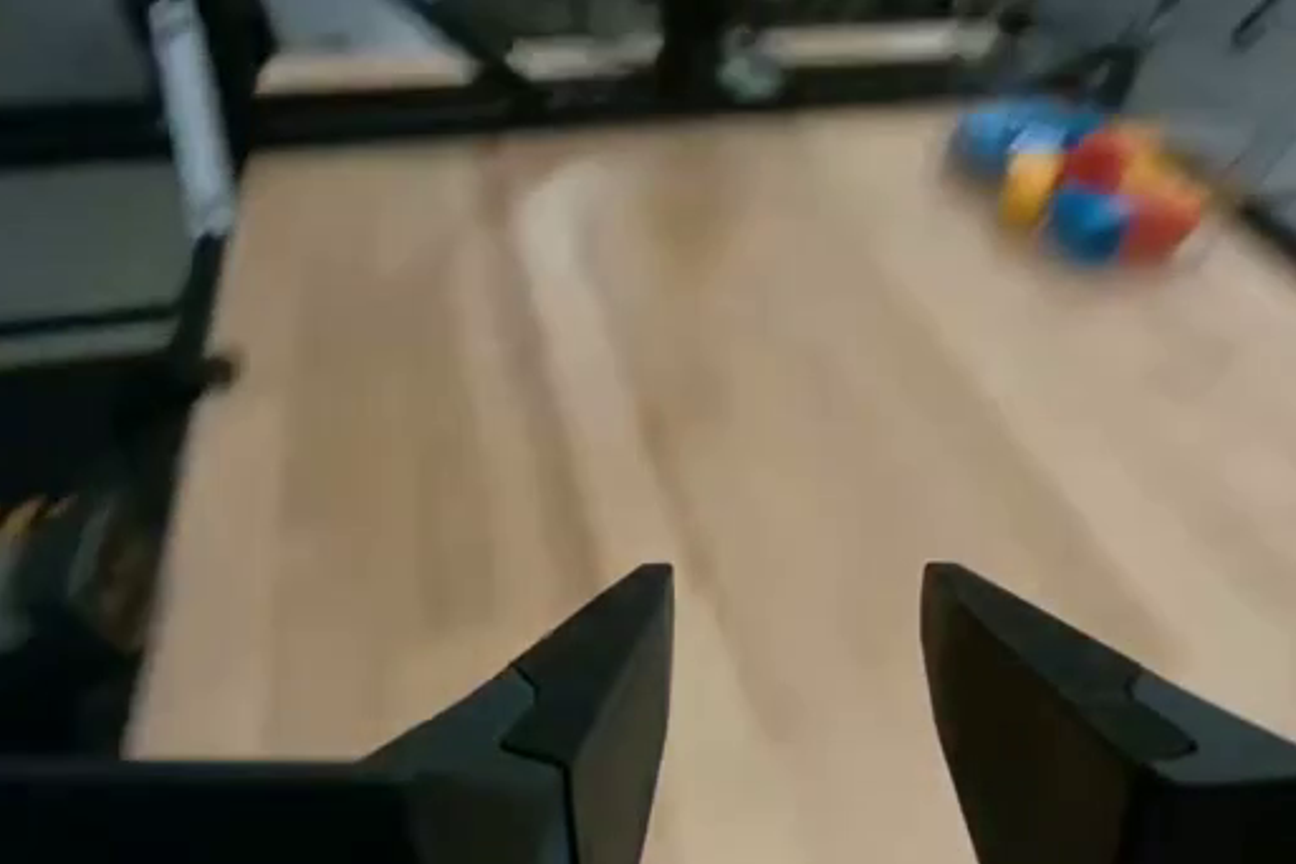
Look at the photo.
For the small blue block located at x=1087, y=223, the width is 5.3cm.
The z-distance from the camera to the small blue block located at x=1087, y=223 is 56.1cm.
